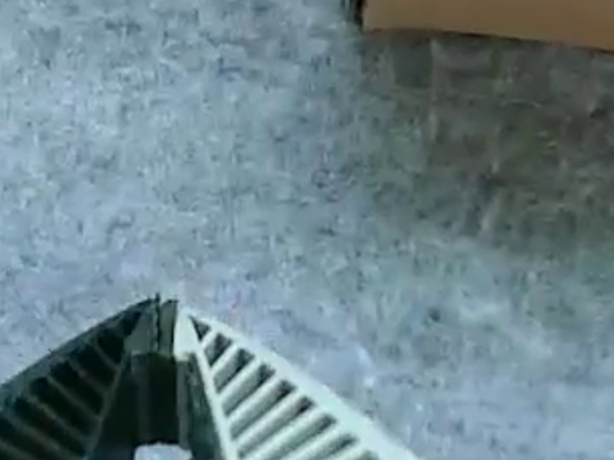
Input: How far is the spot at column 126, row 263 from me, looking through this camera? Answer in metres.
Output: 0.156 metres or so.
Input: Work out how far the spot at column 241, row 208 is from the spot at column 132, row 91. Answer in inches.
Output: About 1.2 inches.
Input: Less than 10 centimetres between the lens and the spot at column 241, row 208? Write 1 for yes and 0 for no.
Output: 0
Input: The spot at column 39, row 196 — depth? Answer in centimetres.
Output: The spot at column 39, row 196 sits about 15.7 centimetres away.
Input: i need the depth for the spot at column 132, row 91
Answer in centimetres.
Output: I'd say 16.3 centimetres.
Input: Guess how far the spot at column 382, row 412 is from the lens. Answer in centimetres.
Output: Roughly 15.4 centimetres.
